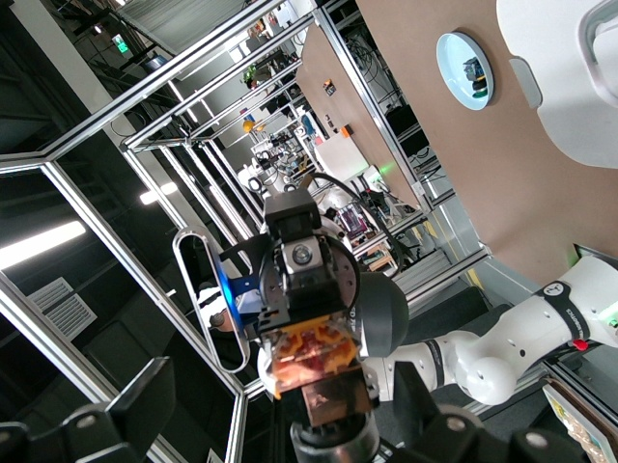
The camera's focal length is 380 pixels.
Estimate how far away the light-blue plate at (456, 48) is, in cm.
83.0
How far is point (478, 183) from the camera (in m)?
1.17
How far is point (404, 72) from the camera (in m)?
1.20
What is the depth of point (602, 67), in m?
0.33
